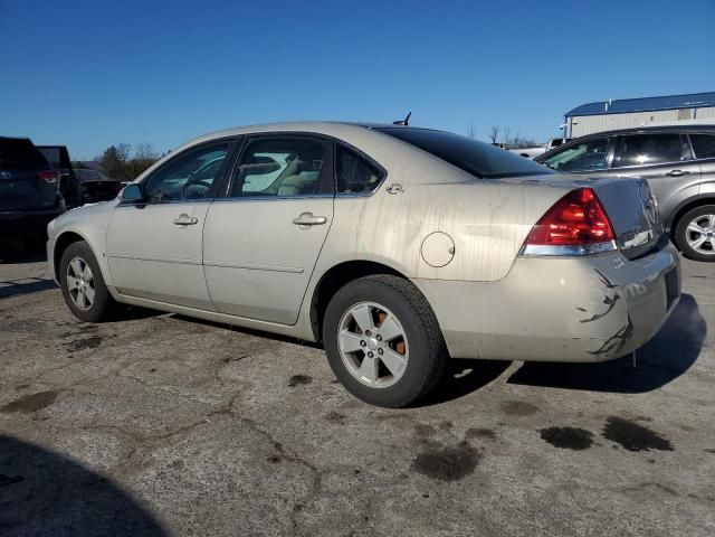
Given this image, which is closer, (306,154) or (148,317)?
(306,154)

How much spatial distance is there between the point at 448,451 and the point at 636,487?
2.48 ft

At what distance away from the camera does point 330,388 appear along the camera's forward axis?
3.33m

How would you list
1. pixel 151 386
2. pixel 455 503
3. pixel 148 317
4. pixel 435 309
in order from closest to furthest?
pixel 455 503 < pixel 435 309 < pixel 151 386 < pixel 148 317

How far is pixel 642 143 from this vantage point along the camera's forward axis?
729 centimetres

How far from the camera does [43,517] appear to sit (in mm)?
2154

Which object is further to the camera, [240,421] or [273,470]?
[240,421]

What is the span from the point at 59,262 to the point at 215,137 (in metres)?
2.07

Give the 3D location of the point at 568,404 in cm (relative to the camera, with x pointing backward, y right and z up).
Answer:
(-308, 112, -72)

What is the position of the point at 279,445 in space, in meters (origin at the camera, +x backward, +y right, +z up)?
(-2.67, -0.36, -0.82)

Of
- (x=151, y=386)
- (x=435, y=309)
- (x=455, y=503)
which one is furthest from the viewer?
(x=151, y=386)

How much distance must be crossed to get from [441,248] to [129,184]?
2630 mm

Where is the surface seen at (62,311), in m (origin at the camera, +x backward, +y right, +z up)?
(-5.25, -2.68, -0.39)

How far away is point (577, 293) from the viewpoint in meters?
2.47

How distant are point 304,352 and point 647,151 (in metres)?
5.56

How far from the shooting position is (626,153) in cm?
735

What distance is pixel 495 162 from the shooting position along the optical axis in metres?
3.37

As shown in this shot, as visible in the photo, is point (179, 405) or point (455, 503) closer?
point (455, 503)

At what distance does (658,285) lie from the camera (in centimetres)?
279

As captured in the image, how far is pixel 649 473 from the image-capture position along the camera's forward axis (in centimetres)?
237

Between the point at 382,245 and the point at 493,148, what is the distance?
1.32 metres

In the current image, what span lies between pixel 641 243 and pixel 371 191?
4.54ft

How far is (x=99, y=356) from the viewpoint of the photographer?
13.0 feet
